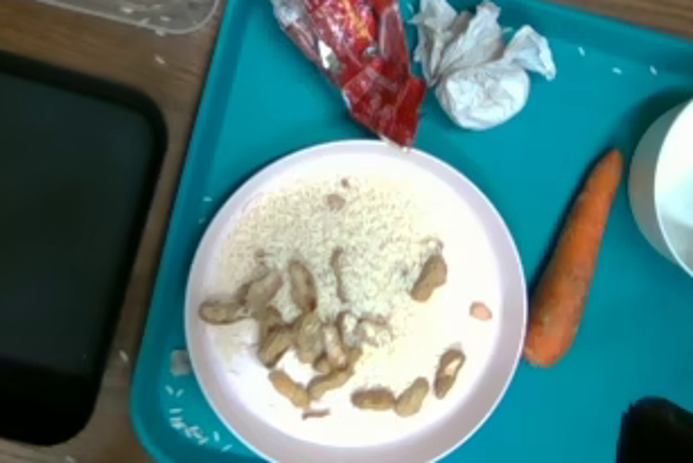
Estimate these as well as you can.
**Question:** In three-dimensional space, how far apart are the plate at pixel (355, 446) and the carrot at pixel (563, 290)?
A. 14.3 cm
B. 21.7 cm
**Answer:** A

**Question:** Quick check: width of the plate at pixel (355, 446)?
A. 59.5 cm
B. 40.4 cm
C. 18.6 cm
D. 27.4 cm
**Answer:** C

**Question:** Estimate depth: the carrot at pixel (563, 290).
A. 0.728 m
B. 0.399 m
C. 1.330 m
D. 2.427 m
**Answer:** B

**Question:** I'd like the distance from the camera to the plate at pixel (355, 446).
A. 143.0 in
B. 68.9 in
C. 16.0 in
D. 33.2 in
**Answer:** C

